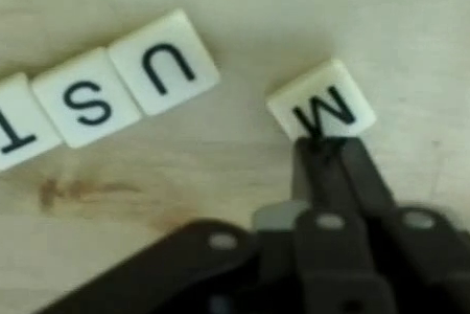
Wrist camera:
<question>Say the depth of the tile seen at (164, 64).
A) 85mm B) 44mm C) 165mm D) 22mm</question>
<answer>C</answer>
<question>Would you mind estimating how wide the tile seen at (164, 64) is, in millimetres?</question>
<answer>19mm.</answer>
